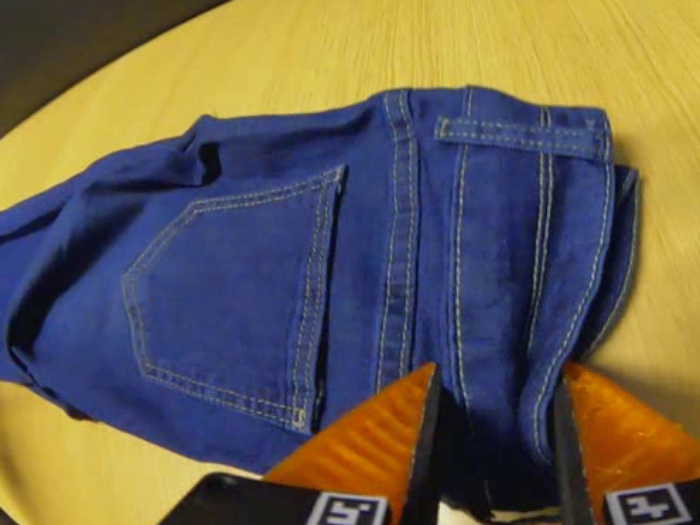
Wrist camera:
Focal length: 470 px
- point (405, 280) distance from viewpoint (centimetres): 16.5
- range point (528, 273) to point (405, 280) (centimetres): 4.5
- depth order point (166, 116) vs point (528, 273) - farther: point (166, 116)
- sensor-to-point (692, 353) distance (centimetres): 12.7
